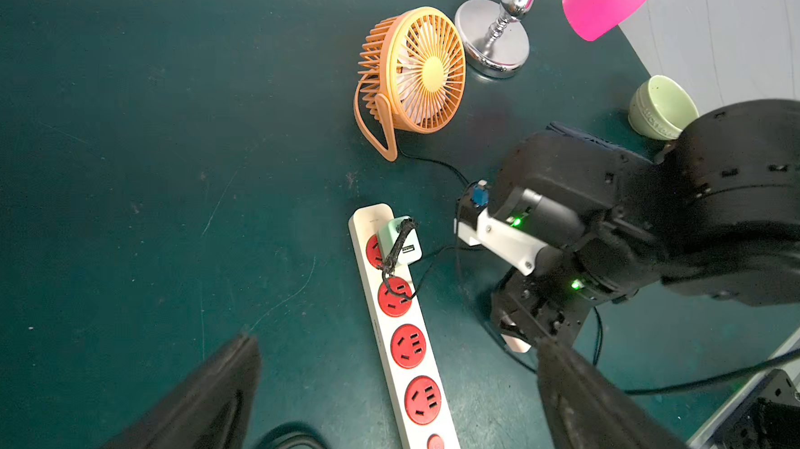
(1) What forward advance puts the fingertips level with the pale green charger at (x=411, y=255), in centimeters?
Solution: 15.6
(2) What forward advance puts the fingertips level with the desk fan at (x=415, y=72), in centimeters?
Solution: 28.4
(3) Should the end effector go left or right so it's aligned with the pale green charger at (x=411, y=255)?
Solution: right
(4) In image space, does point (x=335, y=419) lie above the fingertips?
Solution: no
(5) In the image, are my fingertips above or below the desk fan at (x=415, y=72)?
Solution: below
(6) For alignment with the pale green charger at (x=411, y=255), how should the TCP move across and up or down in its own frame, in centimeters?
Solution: right 1.1, down 9.2
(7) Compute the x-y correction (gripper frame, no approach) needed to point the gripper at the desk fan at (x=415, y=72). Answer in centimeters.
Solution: right 1.7, up 3.8
